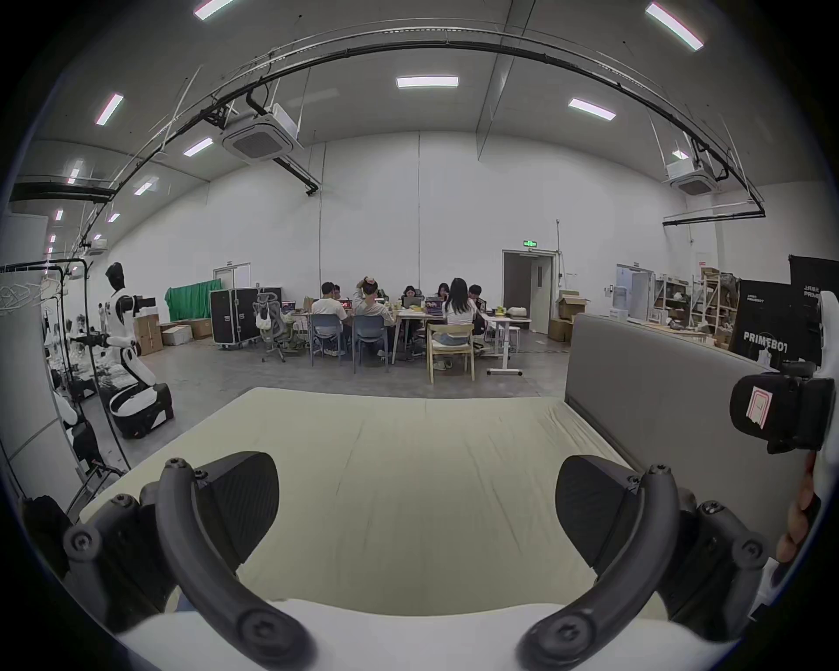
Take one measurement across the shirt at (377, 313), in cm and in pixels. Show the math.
Real span ≈ 61.9 cm
Endpoints: (354, 298), (393, 324)
Apparent span = √((393 − 354)² + (324 − 298)²) = 47 px
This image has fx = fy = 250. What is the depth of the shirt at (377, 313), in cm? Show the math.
Distance from the camera = focal length × real span ÷ apparent span = 250 × 61.9 ÷ 47 = 329.3 cm
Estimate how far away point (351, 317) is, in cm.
354.8
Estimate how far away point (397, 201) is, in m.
5.58
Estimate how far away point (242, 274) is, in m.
6.09
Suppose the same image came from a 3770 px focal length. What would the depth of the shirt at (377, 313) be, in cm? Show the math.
Distance from the camera = focal length × real span ÷ apparent span = 3770 × 61.9 ÷ 47 = 4965.2 cm
